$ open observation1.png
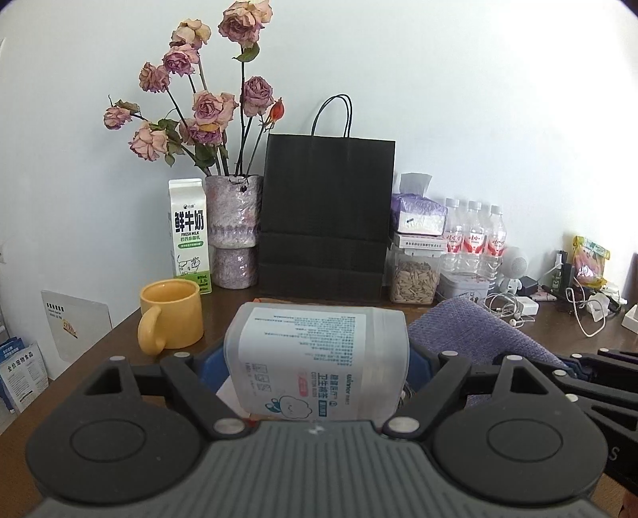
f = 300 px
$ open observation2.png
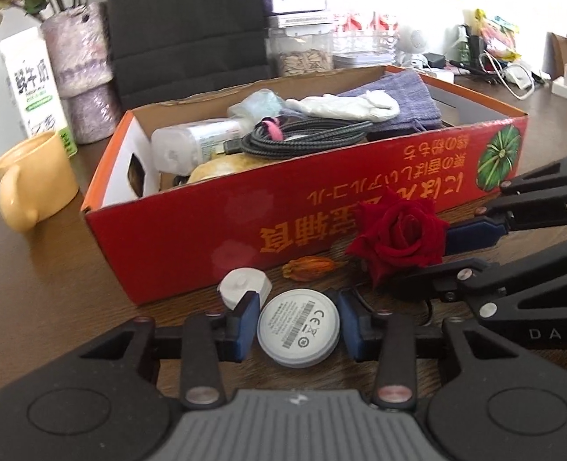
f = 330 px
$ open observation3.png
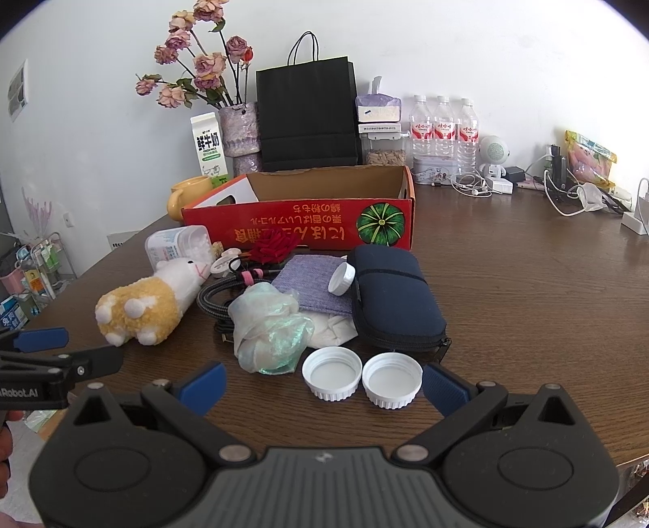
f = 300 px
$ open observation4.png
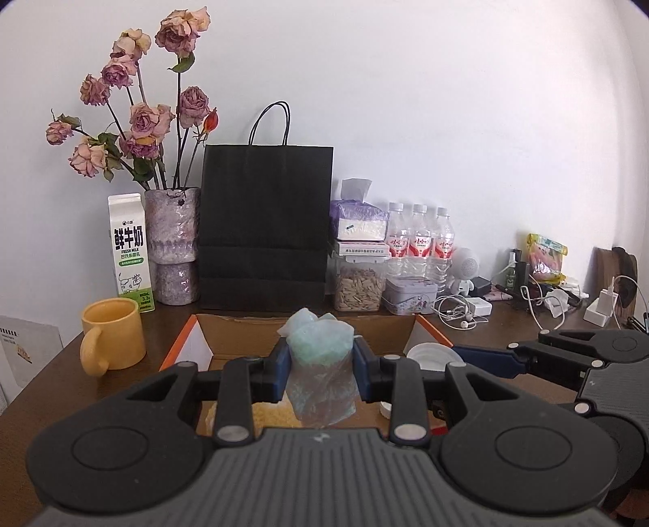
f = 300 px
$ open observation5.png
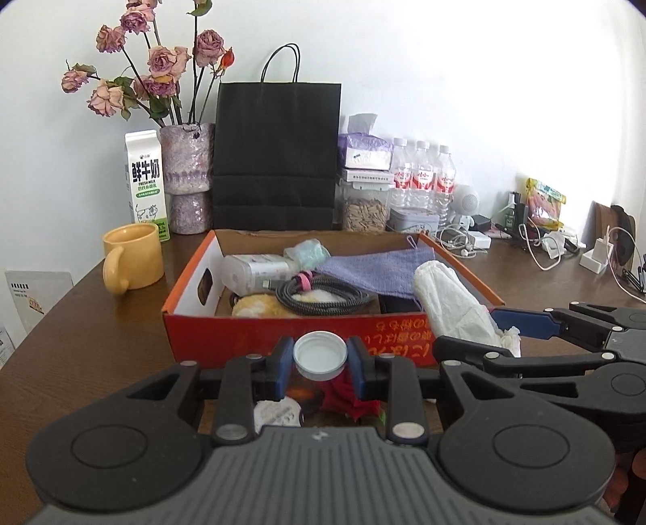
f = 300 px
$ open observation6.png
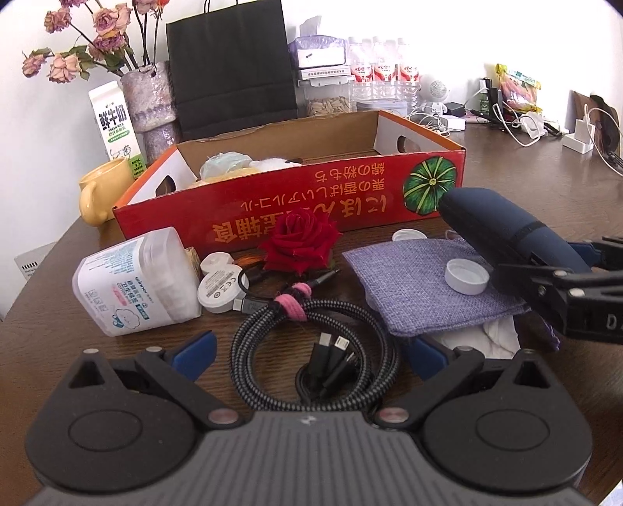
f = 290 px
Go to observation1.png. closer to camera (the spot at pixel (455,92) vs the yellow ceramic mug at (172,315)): yellow ceramic mug at (172,315)
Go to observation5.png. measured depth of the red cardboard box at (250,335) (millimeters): 237
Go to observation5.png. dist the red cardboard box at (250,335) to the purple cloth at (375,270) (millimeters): 182
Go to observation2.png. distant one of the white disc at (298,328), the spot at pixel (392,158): spot at pixel (392,158)
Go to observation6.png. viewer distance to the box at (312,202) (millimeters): 239
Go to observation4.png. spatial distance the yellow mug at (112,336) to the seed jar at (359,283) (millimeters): 454
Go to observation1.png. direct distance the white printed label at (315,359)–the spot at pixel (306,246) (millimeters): 490
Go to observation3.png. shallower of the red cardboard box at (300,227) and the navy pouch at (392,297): navy pouch
